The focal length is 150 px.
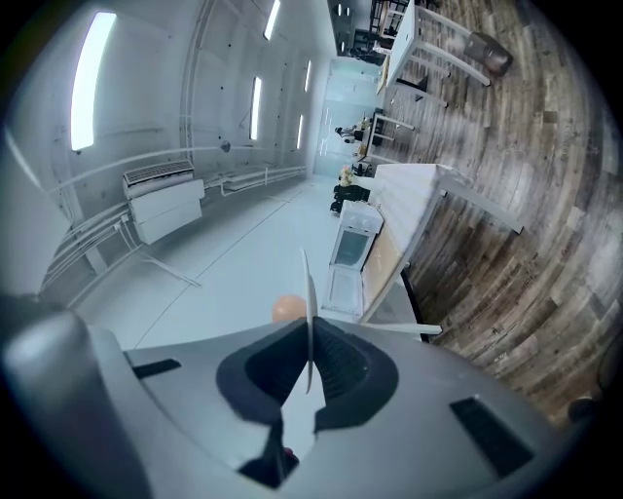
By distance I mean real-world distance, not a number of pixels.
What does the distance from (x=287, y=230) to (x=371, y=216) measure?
58.23 inches

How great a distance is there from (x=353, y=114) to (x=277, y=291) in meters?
5.88

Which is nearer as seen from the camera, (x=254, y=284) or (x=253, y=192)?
(x=254, y=284)

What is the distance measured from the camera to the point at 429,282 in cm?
115.1

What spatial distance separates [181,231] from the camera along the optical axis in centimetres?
169.4

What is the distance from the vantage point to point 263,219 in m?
2.29

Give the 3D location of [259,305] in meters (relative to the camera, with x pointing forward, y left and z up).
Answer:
(1.060, 0.396, -0.444)

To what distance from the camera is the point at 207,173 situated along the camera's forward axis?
2402mm

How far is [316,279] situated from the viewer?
1394mm

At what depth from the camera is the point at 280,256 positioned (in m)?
1.59

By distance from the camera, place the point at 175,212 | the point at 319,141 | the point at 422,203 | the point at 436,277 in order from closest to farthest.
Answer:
the point at 422,203 → the point at 436,277 → the point at 175,212 → the point at 319,141

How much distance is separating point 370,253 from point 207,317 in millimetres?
1241

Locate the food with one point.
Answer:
(286, 310)

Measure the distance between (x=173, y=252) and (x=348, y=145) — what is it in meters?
5.80

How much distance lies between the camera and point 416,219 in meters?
0.48

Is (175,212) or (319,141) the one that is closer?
(175,212)

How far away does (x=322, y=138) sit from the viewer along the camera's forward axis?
4.65 meters

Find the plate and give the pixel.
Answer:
[307,284]

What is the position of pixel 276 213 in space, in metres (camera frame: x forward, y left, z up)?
(2.572, 0.608, 0.615)
